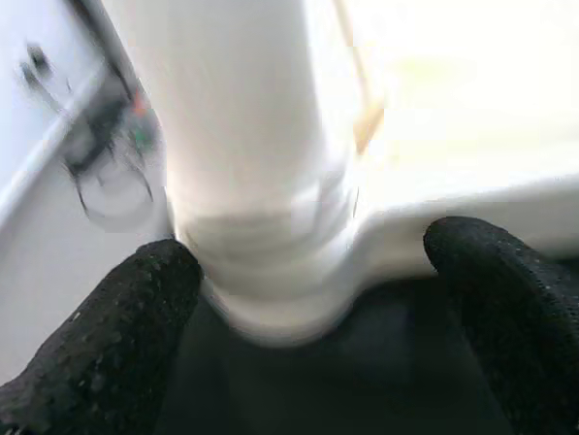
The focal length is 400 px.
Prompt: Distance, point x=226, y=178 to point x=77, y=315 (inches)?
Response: 1.4in.

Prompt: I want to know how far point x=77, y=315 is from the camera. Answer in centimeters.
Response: 6.6cm.

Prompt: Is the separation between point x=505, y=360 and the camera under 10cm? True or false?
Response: True.

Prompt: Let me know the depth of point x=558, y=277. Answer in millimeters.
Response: 65mm.

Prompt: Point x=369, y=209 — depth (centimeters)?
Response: 9.1cm.

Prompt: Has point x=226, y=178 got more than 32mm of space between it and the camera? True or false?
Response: True.

